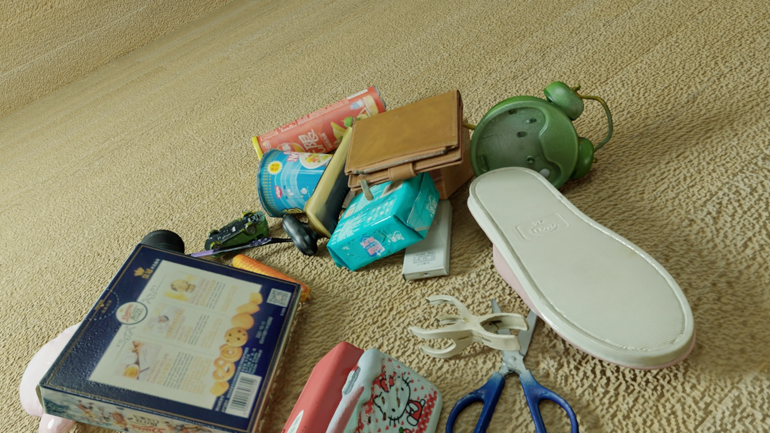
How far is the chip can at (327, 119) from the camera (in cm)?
88.6
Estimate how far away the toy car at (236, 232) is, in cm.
75.2
